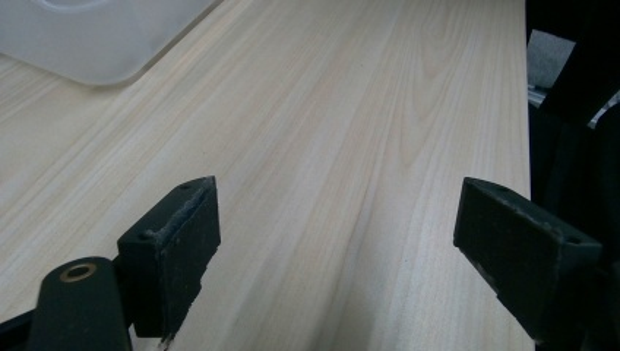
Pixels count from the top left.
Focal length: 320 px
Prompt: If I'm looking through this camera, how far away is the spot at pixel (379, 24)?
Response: The spot at pixel (379, 24) sits about 247 mm away.

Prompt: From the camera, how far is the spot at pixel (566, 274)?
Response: Maybe 61 mm.

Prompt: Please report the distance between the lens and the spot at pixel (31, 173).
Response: Its depth is about 143 mm.

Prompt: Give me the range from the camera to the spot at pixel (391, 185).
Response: It's about 164 mm away.

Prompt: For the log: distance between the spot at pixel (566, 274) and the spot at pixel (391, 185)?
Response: About 104 mm.

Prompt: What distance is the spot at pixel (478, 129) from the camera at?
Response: Depth: 195 mm.

